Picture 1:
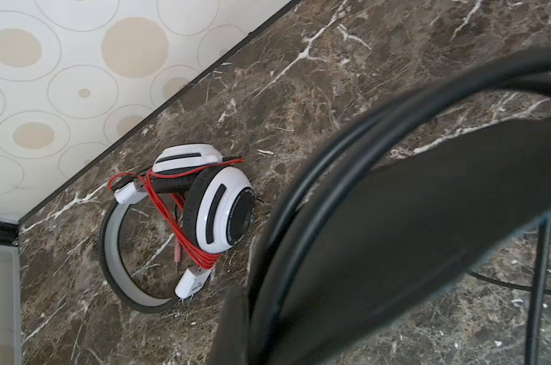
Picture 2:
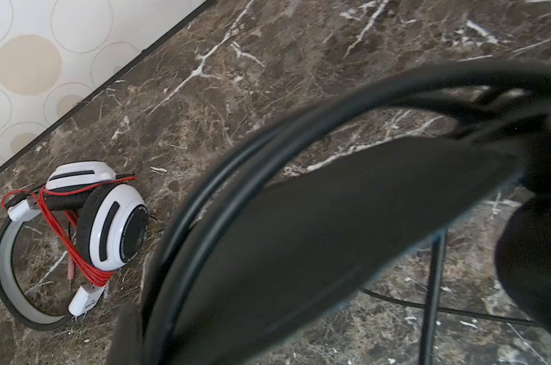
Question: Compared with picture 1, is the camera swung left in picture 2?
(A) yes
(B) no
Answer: (B)

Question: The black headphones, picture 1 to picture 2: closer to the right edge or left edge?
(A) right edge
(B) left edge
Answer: (B)

